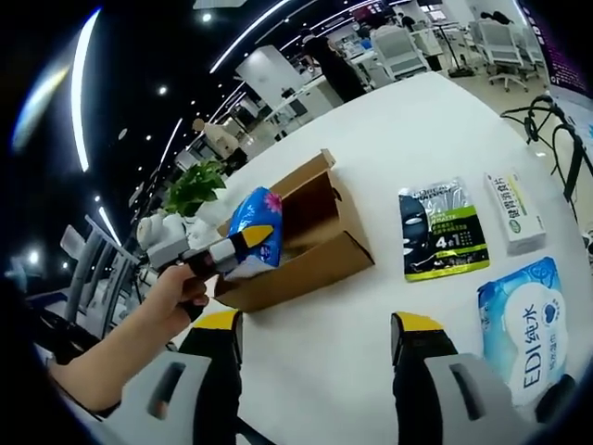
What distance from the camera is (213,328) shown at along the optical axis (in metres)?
0.080

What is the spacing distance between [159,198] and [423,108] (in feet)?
21.418

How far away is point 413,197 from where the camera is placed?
0.942ft

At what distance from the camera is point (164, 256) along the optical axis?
0.651 ft

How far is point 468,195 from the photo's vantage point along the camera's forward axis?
223mm

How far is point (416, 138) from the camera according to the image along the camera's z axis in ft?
1.209

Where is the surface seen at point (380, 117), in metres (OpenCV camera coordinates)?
(0.219, -0.352, 0.527)

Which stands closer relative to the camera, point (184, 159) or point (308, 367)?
point (308, 367)

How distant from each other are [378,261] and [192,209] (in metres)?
0.826

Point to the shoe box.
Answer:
(309, 244)

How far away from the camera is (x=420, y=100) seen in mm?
451

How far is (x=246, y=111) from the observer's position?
4907 mm

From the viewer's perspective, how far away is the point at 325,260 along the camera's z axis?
25.1 cm

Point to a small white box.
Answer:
(515, 211)

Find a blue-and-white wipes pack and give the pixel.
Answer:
(524, 325)

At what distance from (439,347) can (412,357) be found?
0.014 meters

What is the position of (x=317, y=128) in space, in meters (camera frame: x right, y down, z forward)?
(0.024, -0.452, 0.815)

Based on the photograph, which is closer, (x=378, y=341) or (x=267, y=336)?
(x=378, y=341)

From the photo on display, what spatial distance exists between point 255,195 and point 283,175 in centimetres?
41.2

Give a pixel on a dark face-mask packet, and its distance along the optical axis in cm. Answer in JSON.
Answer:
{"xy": [442, 230], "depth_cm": 22.5}

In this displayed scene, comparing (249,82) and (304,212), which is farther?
(249,82)
